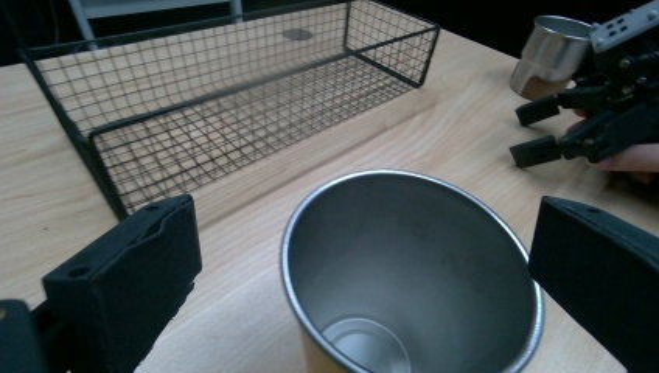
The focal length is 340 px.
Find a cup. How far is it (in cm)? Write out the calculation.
Position in the image: (557, 47)
Endpoints: (524, 47), (577, 69)
Apparent size = √((577 − 524)² + (69 − 47)²) = 57 px
Real size ≈ 6.6 cm
Distance = focal length × real size ÷ apparent size = 340 × 6.6 ÷ 57 = 39.4 cm
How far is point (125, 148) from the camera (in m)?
0.301
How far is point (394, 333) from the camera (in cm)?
19.4
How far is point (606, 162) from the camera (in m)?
0.294
